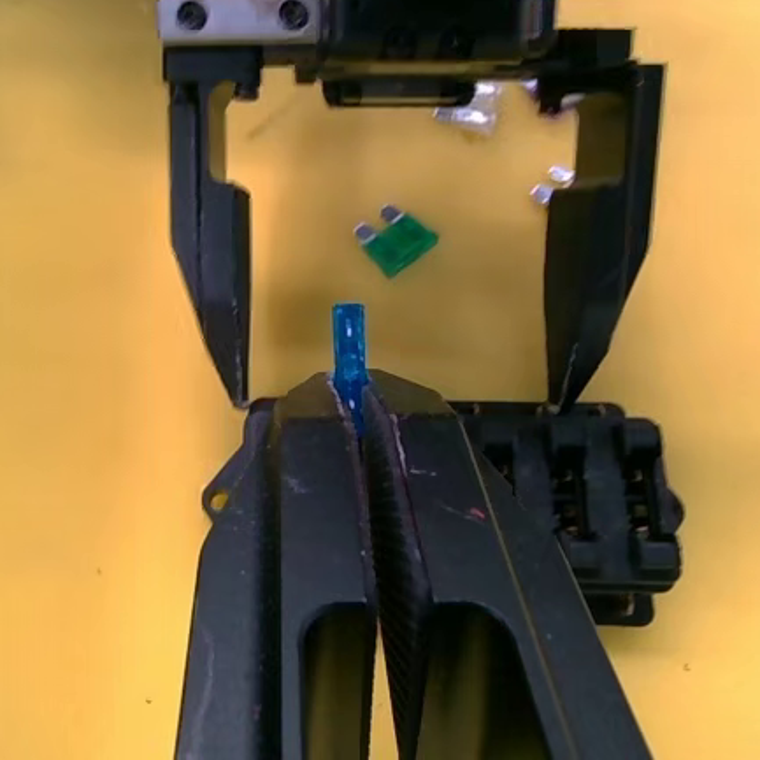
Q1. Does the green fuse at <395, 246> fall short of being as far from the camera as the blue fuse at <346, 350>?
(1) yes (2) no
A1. (2) no

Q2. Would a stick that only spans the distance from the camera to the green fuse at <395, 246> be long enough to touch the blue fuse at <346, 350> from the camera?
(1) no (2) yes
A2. (2) yes

